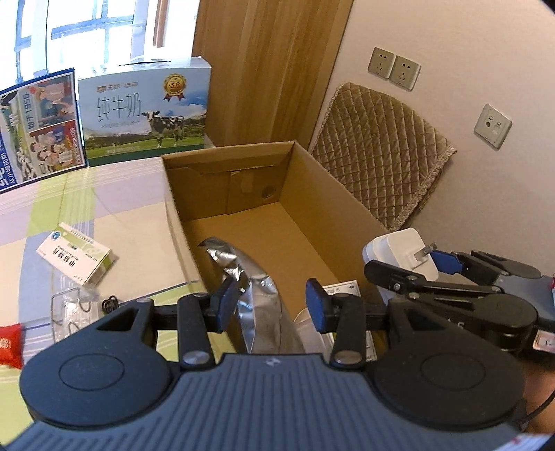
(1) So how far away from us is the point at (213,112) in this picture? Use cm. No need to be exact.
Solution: 67 centimeters
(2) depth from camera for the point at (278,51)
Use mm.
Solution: 633 millimeters
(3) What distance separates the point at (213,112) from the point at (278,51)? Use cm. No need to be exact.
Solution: 26 centimeters
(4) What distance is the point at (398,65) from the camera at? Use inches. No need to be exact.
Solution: 23 inches
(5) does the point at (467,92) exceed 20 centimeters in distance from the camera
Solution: Yep
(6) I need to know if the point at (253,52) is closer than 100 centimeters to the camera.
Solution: Yep
